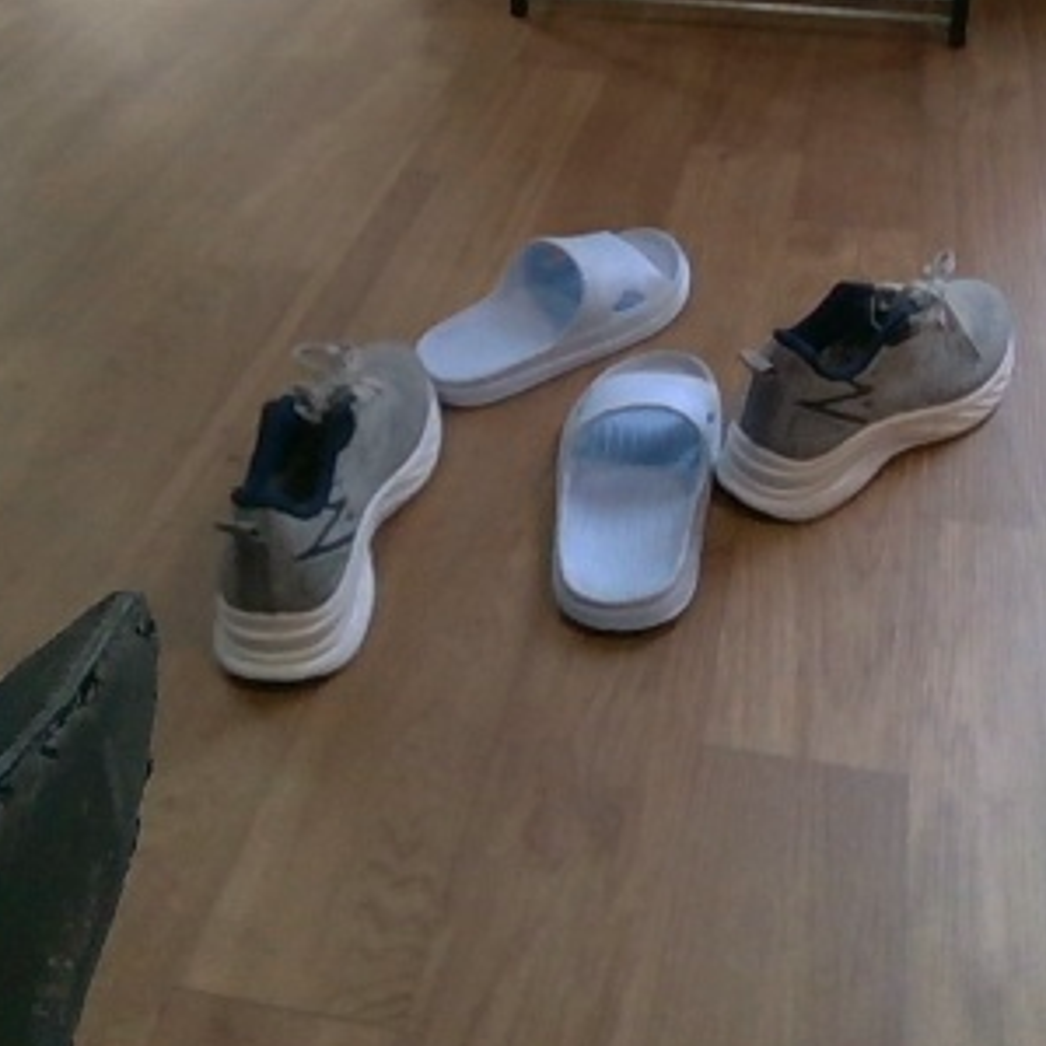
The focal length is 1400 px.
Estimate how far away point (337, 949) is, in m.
0.62
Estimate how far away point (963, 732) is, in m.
0.72
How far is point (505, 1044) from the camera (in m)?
0.59
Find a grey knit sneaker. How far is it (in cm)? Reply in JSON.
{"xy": [893, 365], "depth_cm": 83.9}
